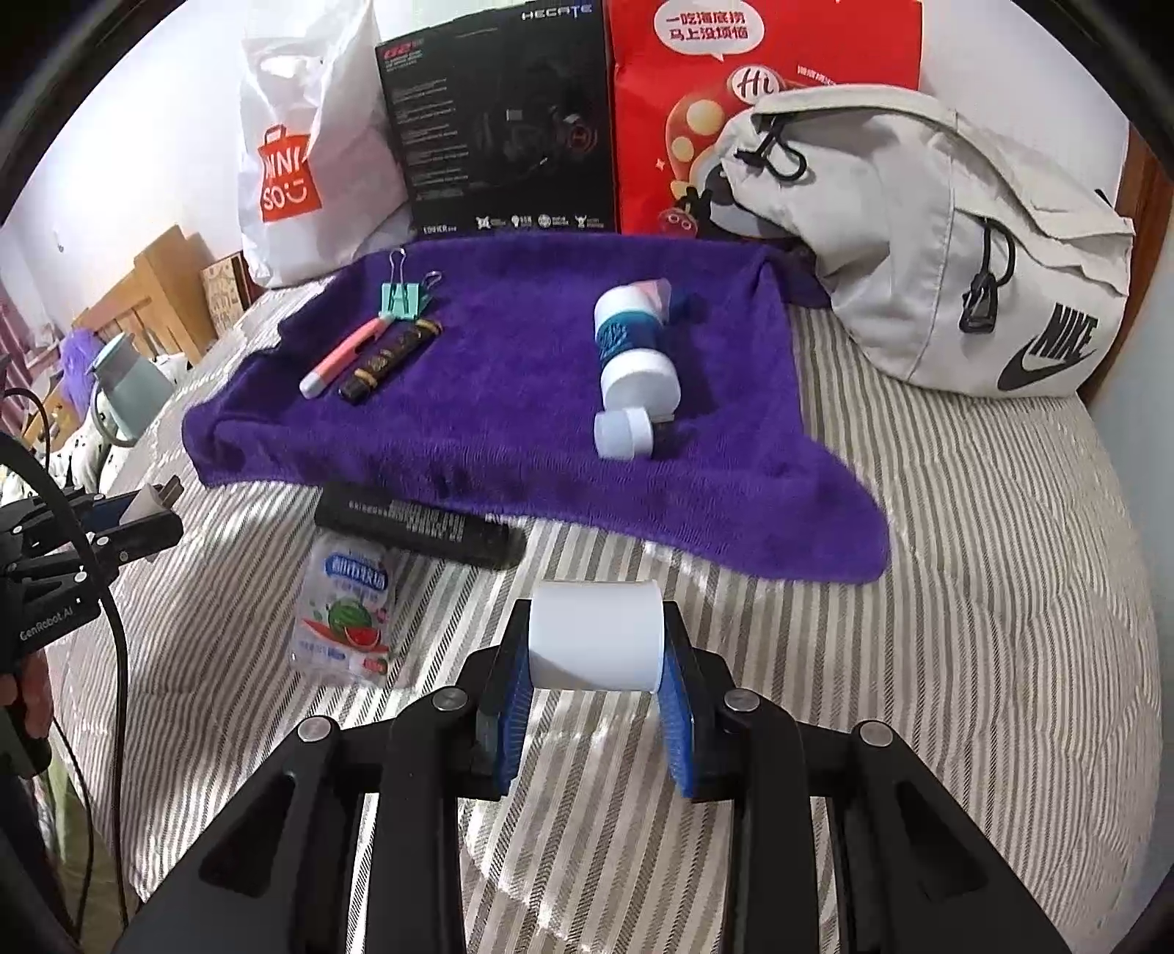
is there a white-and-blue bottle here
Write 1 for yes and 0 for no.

1

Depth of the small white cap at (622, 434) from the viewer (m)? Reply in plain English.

Along the camera's viewing axis, the small white cap at (622, 434) is 0.188m out.

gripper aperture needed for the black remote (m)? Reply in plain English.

For the black remote, the width is 0.020m.

